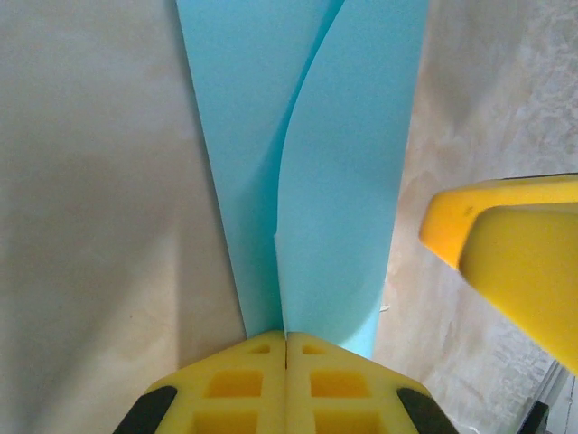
Could you check if pixel [97, 176] is closer to the camera than 14 cm? Yes or no? Answer: Yes.
From the camera, how far is pixel [557, 116]? Answer: That's 24.8 cm.
what depth is pixel [72, 44] at Answer: That's 5.5 cm.
Please give distance of pixel [116, 289] from pixel [261, 92]. Answer: That's roughly 5.0 cm.
Distance, pixel [69, 38] to pixel [72, 44]? Answer: 0.1 cm or so.
How far off is pixel [242, 37] from whoever took this picture? Answer: Maybe 7.3 cm.
Depth check: which is nearer the camera, pixel [261, 92] or pixel [69, 38]? Answer: Pixel [69, 38] sits closer.
How far away from the viewer does pixel [116, 289] sit? Answer: Looks like 6.5 cm.
